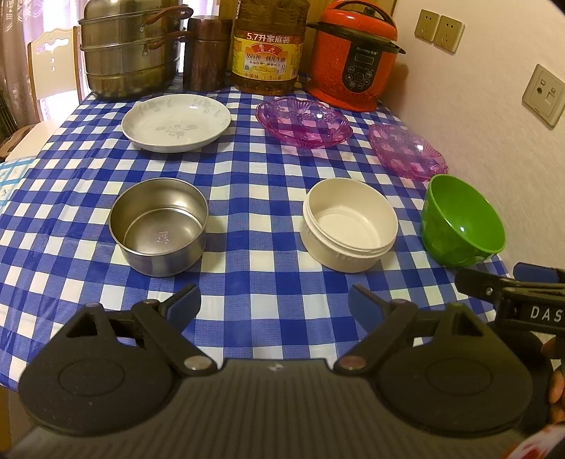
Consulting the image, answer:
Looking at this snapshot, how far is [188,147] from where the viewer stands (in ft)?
1.237

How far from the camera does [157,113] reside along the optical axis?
0.459 metres

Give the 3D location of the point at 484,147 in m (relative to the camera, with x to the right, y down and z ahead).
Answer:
(0.412, -0.150, 0.381)

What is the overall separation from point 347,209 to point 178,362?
0.330 meters

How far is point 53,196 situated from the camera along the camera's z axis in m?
0.295

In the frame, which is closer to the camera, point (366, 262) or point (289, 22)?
point (366, 262)

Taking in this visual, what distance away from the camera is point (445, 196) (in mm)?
351

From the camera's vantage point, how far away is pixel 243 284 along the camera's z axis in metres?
0.270

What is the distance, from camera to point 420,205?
40.1 centimetres

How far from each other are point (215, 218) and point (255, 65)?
1.309ft

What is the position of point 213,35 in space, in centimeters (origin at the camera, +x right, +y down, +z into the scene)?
(-14.4, -43.3, 48.5)

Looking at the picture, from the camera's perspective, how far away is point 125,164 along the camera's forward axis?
1.207 feet

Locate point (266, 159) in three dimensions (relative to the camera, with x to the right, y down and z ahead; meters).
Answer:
(-0.015, -0.104, 0.418)

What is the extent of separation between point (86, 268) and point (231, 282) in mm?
173

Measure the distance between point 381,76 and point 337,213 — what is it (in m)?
0.417

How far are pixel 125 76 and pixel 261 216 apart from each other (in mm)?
473

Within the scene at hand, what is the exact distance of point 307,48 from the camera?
63.3 cm

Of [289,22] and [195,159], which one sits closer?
[195,159]

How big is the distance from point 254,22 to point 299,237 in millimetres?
471

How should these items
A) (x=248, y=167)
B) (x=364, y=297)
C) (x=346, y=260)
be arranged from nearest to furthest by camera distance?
1. (x=364, y=297)
2. (x=346, y=260)
3. (x=248, y=167)

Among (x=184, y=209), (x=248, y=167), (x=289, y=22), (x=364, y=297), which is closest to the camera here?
(x=364, y=297)

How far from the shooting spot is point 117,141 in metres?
0.397

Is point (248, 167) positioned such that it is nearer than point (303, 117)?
Yes
